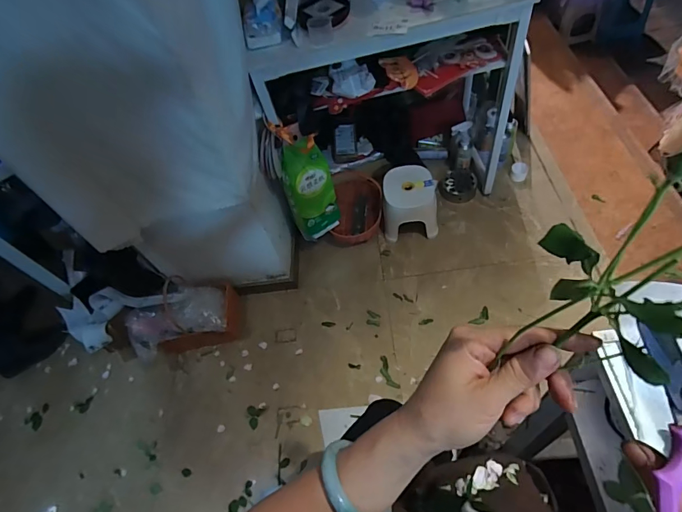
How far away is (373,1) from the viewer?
3.776 ft

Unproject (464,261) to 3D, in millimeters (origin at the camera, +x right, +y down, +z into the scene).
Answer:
(453, 20, 1477)

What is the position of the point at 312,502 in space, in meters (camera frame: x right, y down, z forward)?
(-0.022, 0.190, 0.309)

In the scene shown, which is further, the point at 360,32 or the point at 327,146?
the point at 327,146

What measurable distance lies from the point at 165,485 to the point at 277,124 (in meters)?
1.140

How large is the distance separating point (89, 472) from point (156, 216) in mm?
835

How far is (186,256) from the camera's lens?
1.369 m

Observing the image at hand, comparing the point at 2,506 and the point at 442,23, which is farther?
the point at 2,506

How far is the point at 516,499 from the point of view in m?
0.536

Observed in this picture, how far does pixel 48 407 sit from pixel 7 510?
296 mm

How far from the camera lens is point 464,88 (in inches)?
63.24

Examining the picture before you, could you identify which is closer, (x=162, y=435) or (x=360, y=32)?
(x=360, y=32)

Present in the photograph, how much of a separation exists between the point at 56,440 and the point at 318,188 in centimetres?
119.1

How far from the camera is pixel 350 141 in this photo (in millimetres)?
1619

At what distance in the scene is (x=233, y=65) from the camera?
97.7cm

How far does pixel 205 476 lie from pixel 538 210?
4.812 feet

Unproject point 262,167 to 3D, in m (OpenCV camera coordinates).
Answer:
(-0.250, -0.284, 1.284)

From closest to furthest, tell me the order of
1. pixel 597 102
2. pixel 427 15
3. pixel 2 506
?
1. pixel 427 15
2. pixel 2 506
3. pixel 597 102

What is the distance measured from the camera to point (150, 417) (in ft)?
4.376

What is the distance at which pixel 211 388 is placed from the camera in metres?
1.362

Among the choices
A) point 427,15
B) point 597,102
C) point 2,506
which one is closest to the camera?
point 427,15

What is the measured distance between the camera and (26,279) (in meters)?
1.543

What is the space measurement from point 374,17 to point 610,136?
4.424 ft
